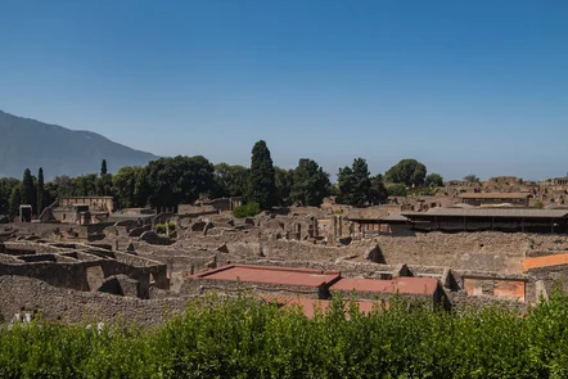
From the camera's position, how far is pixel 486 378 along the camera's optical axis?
10.5 metres

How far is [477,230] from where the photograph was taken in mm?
36233

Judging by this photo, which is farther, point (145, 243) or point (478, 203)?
point (478, 203)

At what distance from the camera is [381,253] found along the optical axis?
3242cm

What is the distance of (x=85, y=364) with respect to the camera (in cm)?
1188

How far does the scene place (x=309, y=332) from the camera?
1195 cm

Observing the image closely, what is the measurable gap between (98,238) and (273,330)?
38.8 m

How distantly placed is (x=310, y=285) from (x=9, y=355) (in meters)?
11.0

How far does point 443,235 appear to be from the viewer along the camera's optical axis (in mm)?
32301

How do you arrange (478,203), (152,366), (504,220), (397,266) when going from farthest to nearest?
(478,203) → (504,220) → (397,266) → (152,366)

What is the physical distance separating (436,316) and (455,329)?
78 centimetres

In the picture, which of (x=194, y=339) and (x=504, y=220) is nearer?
(x=194, y=339)

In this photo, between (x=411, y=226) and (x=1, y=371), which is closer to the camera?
(x=1, y=371)

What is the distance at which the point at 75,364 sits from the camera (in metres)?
12.0

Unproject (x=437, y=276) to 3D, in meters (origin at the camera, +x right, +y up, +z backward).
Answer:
(7.20, -4.11, -23.03)

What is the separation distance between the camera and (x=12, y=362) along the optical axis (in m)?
11.9

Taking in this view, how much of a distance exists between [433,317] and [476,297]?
748 centimetres

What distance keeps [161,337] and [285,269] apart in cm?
1258

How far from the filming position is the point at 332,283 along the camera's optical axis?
21064mm

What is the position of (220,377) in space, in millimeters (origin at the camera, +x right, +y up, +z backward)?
(-1500, -4442, -11675)

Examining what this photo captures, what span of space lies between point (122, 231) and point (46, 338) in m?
43.0

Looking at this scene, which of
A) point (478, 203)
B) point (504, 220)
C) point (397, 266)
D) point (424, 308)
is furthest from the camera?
point (478, 203)

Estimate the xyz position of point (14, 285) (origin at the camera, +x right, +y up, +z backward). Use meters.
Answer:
(-10.84, -3.90, -20.12)
